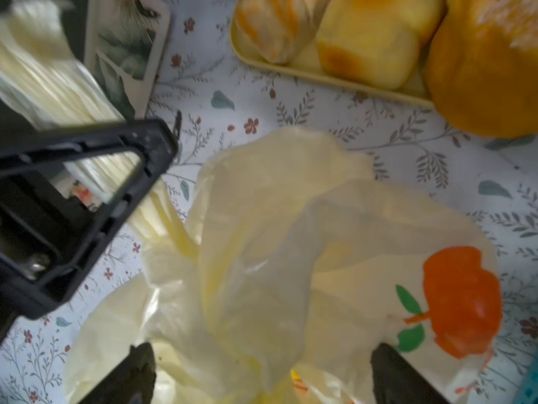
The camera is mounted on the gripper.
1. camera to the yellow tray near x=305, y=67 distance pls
25.1 centimetres
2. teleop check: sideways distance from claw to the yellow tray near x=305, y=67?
4.2 centimetres to the right
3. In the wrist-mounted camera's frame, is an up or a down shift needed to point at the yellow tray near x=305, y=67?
Up
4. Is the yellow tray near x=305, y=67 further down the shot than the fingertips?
No
